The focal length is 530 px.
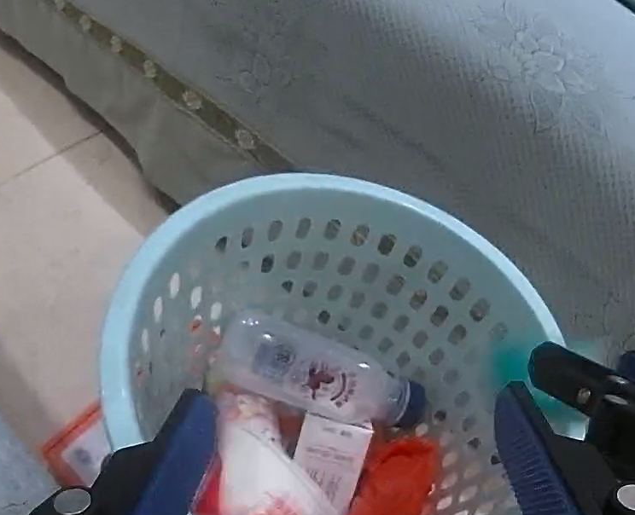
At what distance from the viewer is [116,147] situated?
775mm

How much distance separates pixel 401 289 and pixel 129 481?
1.051 feet

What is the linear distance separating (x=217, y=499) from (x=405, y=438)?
0.149 metres

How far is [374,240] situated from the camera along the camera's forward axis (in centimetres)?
36.9

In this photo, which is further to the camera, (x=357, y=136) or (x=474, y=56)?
(x=357, y=136)

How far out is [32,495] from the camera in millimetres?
125

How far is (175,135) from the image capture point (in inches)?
24.41

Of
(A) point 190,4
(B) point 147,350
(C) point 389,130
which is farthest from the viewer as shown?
(A) point 190,4

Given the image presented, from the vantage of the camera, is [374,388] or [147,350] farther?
[374,388]

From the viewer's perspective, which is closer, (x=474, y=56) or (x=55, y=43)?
(x=474, y=56)

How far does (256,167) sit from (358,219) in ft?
0.807

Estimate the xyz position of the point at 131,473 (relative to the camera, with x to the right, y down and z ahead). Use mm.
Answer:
(-34, 39, 85)

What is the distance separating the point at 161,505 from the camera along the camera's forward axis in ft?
0.280

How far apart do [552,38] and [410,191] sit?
0.193m

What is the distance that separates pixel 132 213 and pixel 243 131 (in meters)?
0.248

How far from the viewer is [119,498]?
0.078 metres

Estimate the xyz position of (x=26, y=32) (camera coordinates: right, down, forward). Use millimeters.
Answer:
(-520, -394, 766)

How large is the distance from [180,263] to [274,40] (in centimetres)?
27.5

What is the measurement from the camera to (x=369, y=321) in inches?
16.42

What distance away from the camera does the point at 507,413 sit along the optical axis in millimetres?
111

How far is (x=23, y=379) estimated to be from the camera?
1.720 ft

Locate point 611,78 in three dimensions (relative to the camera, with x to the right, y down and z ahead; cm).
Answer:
(25.4, -15.9, 38.9)

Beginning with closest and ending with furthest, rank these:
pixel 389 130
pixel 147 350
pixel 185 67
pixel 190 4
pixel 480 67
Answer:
1. pixel 147 350
2. pixel 480 67
3. pixel 389 130
4. pixel 190 4
5. pixel 185 67
